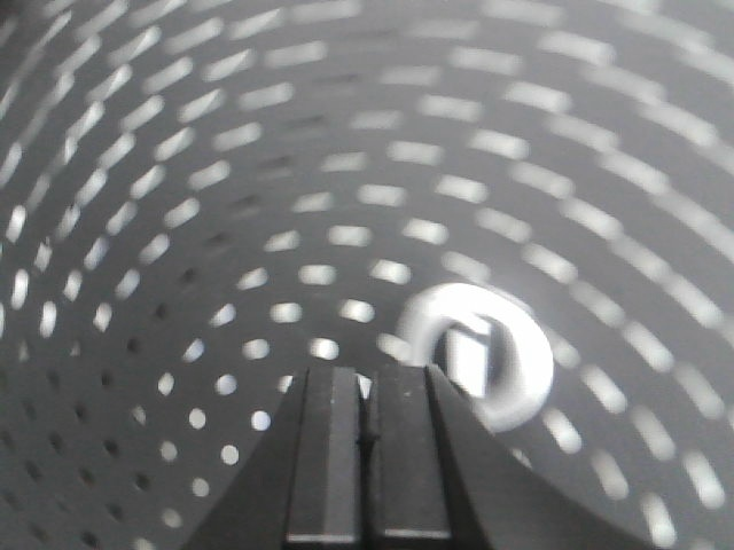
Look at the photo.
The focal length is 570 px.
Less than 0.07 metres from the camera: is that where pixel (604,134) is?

No

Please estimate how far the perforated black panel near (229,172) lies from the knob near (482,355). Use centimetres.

They're about 9.8 centimetres apart.

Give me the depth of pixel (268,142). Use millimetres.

Pixel (268,142) sits about 179 millimetres away.

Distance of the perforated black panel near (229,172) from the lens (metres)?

It's 0.183 metres away.

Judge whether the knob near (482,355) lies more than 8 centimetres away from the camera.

Yes

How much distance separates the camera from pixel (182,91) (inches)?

Somewhere near 7.4 inches.

